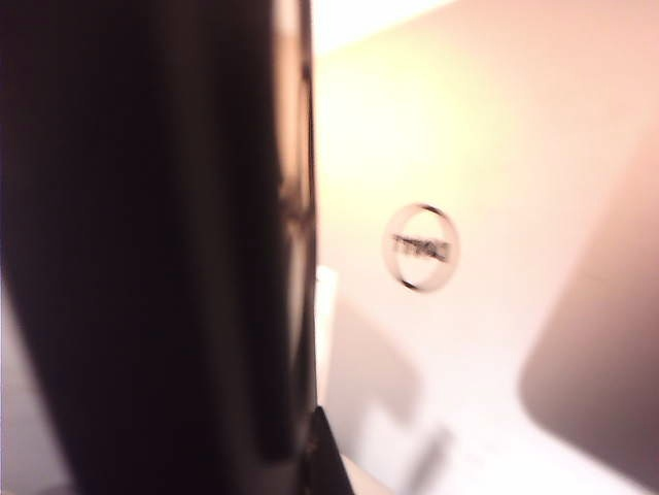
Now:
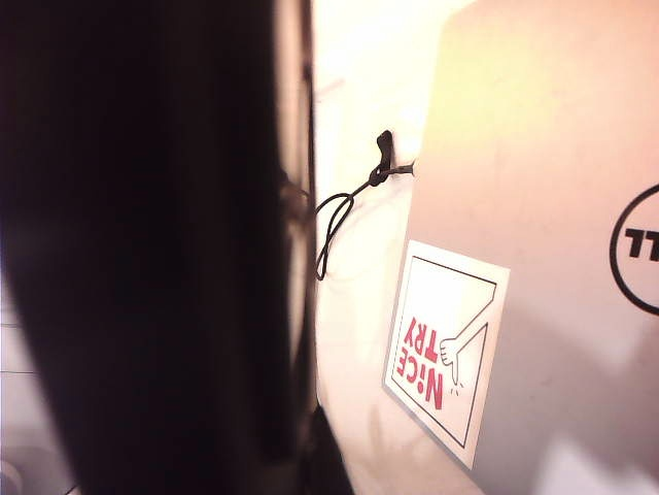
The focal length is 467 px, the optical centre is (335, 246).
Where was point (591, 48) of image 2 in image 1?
[376, 116]
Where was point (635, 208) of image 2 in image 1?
[404, 224]
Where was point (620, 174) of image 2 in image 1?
[395, 202]
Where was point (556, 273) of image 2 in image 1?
[364, 271]
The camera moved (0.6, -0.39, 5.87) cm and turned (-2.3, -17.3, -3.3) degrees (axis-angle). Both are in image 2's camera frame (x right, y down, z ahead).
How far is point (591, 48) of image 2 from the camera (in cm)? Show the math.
Match in image 1: (376, 116)
Lens distortion: small
Without the rotation = (376, 116) rotated by (2.3, 17.3, 3.3) degrees = (537, 91)
Parallax in x = 537 − 591 = -54 px
Pixels from centre = 537 − 335 = 202 px
Depth = (focal length × move right − pixels from centre × move ahead) ÷ parallax = (467 × 0.6 − 202 × 5.87) ÷ (-54) = (280.2 − 1185.74) ÷ (-54) = -905.54 ÷ (-54) = 16.8 cm
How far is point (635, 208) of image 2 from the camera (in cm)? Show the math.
Match in image 1: (404, 224)
Lens distortion: small
Without the rotation = (404, 224) rotated by (2.3, 17.3, 3.3) degrees = (562, 211)
Parallax in x = 562 − 635 = -73 px
Pixels from centre = 562 − 335 = 227 px
Depth = (focal length × move right − pixels from centre × move ahead) ÷ parallax = (467 × 0.6 − 227 × 5.87) ÷ (-73) = (280.2 − 1332.49) ÷ (-73) = -1052.29 ÷ (-73) = 14.4 cm
